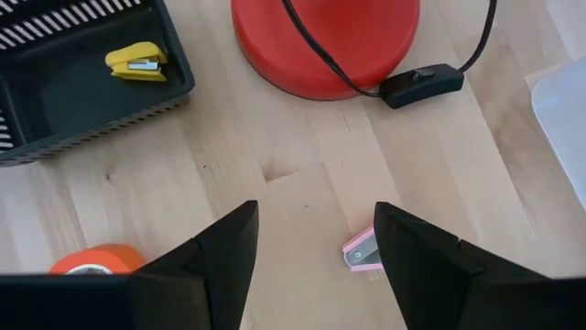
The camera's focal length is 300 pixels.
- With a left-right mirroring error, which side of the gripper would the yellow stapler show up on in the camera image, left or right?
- right
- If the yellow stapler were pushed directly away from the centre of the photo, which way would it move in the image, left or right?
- left
